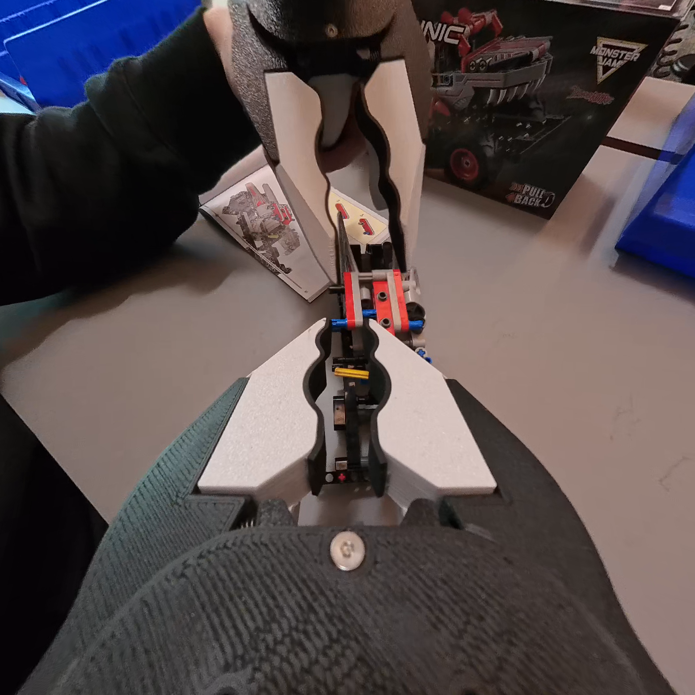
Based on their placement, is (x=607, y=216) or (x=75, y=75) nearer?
(x=607, y=216)

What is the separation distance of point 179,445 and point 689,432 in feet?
1.016

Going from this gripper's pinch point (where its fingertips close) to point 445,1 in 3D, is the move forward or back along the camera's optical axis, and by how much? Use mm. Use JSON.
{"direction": "forward", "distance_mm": 69}

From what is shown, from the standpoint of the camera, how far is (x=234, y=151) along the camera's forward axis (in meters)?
0.242

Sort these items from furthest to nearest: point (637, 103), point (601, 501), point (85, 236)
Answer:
point (637, 103)
point (85, 236)
point (601, 501)

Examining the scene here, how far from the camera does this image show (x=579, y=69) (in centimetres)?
20.6

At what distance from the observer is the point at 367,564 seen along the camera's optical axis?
0.048 meters

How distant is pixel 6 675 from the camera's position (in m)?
0.174

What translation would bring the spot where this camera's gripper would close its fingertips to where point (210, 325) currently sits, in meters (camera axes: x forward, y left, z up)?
(0.116, 0.126, 0.006)

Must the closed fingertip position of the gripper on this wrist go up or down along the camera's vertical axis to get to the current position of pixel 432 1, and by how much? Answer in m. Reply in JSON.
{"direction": "up", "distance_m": 0.252}

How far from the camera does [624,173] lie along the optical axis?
317 millimetres

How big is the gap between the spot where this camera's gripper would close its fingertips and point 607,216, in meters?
0.318

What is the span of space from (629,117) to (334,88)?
16.86 inches

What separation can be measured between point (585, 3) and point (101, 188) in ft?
1.201

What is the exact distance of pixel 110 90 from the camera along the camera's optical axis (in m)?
0.210

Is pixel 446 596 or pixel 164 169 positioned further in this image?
pixel 164 169

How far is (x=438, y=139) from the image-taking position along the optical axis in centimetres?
29.9

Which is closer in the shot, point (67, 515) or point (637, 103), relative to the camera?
point (67, 515)

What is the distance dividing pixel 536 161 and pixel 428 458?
314 mm

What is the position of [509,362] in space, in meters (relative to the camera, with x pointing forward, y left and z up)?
(0.234, -0.130, -0.012)

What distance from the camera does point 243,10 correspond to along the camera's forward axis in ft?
0.450

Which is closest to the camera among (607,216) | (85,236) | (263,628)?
(263,628)

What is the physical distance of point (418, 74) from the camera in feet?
0.493

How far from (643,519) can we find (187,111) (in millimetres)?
413

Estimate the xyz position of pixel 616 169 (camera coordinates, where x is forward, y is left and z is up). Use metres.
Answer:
(0.321, -0.296, 0.196)

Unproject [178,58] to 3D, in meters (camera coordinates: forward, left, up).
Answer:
(0.196, 0.113, 0.195)

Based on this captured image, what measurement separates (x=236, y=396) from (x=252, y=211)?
299 millimetres
